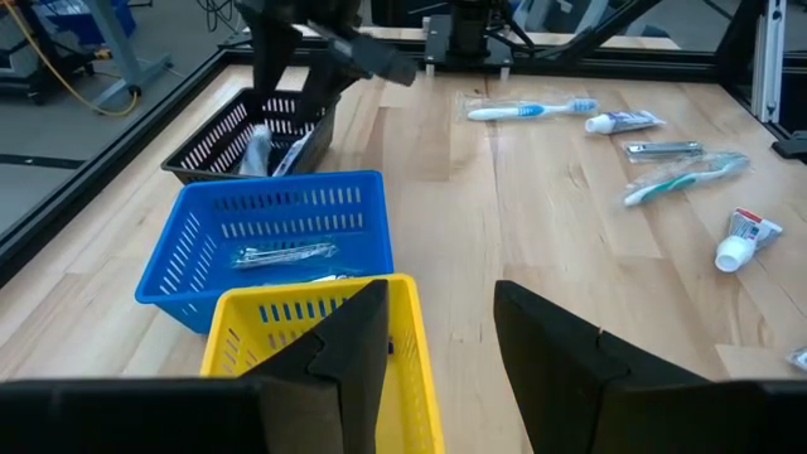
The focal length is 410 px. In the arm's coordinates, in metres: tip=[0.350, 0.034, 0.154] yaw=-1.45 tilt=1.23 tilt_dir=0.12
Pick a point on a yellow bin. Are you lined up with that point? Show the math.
Yellow bin: at (245, 341)
Spot straight below the gripper: below the picture
Gap right in the picture ≈ -0.109 m
Gap up in the picture ≈ 0.074 m
Picture right, in the arm's axes = (cos(yaw), sin(yaw)) = (cos(-1.45), sin(-1.45)) = (0.121, -0.993)
Picture up, in the arm's axes = (-sin(yaw), cos(yaw)) = (0.993, 0.121)
Move = gap right × picture right + gap up × picture up = -0.109 × (0.121, -0.993) + 0.074 × (0.993, 0.121) = (0.060, 0.117) m
Target = tip + move = (0.350, 0.034) + (0.060, 0.117) = (0.410, 0.151) m
Length of the move = √(0.060² + 0.117²) = 0.131 m
Lined up (within 0.02 m)? 0.131 ≥ 0.02, so no
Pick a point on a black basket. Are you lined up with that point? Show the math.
Black basket: at (206, 159)
Spot straight below the gripper: below the picture
Gap right in the picture ≈ -0.201 m
Gap up in the picture ≈ 0.263 m
Picture right, in the arm's axes = (cos(yaw), sin(yaw)) = (cos(-1.45), sin(-1.45)) = (0.121, -0.993)
Picture up, in the arm's axes = (-sin(yaw), cos(yaw)) = (0.993, 0.121)
Move = gap right × picture right + gap up × picture up = -0.201 × (0.121, -0.993) + 0.263 × (0.993, 0.121) = (0.237, 0.231) m
Target = tip + move = (0.350, 0.034) + (0.237, 0.231) = (0.587, 0.265) m
Length of the move = √(0.237² + 0.231²) = 0.331 m
Lined up (within 0.02 m)? 0.331 ≥ 0.02, so no
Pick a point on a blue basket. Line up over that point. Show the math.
Blue basket: at (279, 213)
Spot straight below the gripper: below the picture
Gap right in the picture ≈ -0.117 m
Gap up in the picture ≈ 0.193 m
Picture right, in the arm's axes = (cos(yaw), sin(yaw)) = (cos(-1.45), sin(-1.45)) = (0.121, -0.993)
Picture up, in the arm's axes = (-sin(yaw), cos(yaw)) = (0.993, 0.121)
Move = gap right × picture right + gap up × picture up = -0.117 × (0.121, -0.993) + 0.193 × (0.993, 0.121) = (0.177, 0.140) m
Target = tip + move = (0.350, 0.034) + (0.177, 0.140) = (0.527, 0.174) m
Length of the move = √(0.177² + 0.140²) = 0.226 m
Already lined up (within 0.02 m)? 0.226 ≥ 0.02, so no
